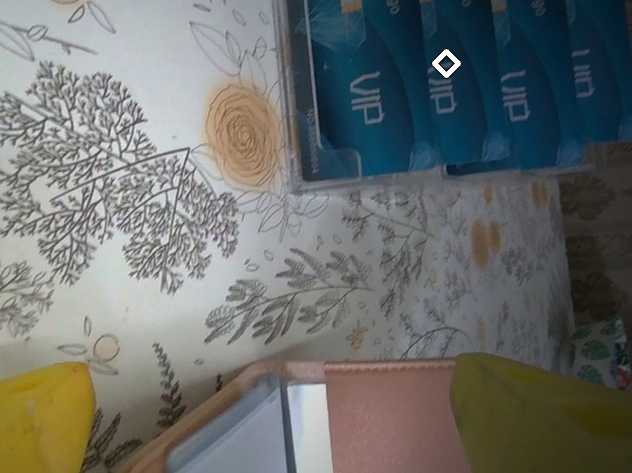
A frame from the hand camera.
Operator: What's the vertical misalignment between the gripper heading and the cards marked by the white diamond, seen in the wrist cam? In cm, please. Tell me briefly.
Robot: Go 4.7cm up.
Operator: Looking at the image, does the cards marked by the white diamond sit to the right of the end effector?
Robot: yes
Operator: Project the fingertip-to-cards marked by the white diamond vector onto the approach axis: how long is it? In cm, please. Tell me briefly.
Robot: Around 12.7cm to go.
